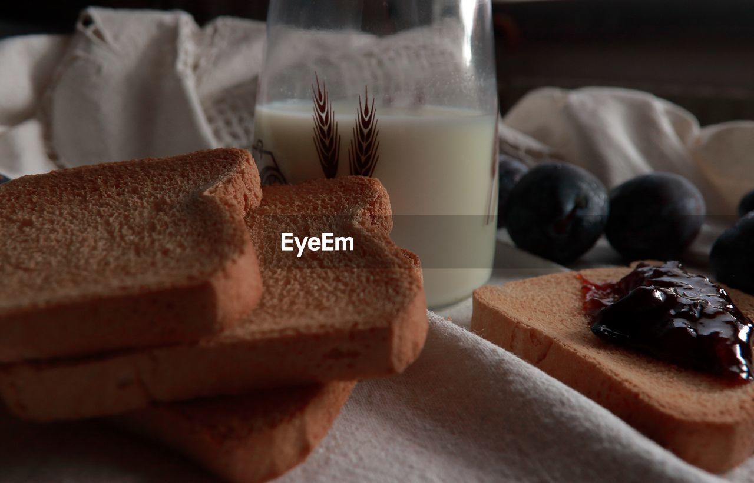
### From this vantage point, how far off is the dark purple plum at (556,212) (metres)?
0.344 m

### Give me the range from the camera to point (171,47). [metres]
0.429 m

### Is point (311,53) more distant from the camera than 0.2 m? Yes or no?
yes

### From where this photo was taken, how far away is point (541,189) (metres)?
0.347 m

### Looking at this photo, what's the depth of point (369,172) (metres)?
0.285 m

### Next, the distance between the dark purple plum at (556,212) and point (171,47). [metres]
0.200 m

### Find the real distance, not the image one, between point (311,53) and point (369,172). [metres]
0.043 m

